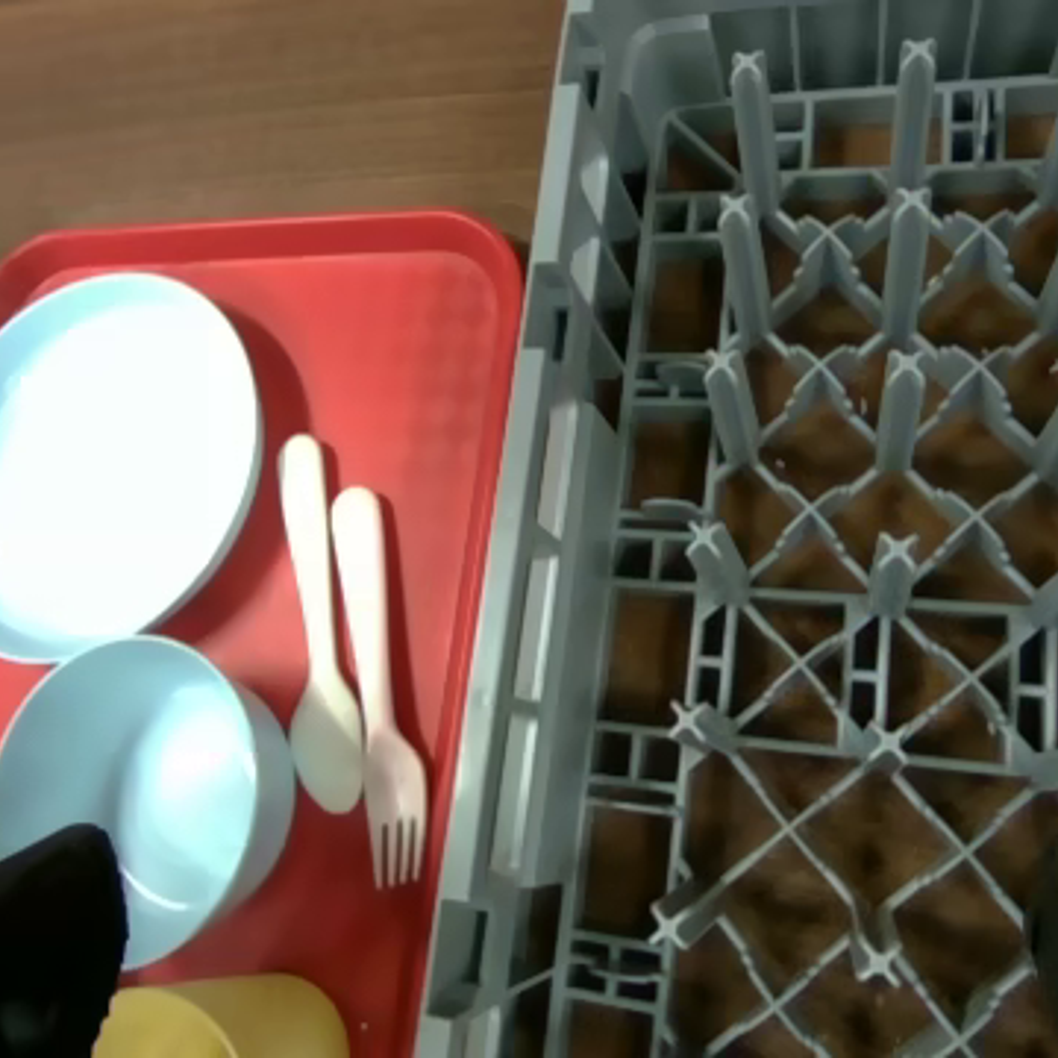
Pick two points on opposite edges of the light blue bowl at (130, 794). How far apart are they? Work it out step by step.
Physical size ≈ 11.6 cm
Opposite edges: (24, 701), (257, 884)
Size in the image = √((257 − 24)² + (884 − 701)²) = 296 px
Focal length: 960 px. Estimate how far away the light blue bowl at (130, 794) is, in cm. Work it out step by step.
Depth = focal length × physical size / size in the image = 960 × 11.6 / 296 = 37.6 cm
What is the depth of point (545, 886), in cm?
30.3
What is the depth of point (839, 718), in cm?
32.0
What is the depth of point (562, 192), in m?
0.302
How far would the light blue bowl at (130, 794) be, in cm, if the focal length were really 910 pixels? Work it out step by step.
Depth = focal length × physical size / size in the image = 910 × 11.6 / 296 = 35.7 cm
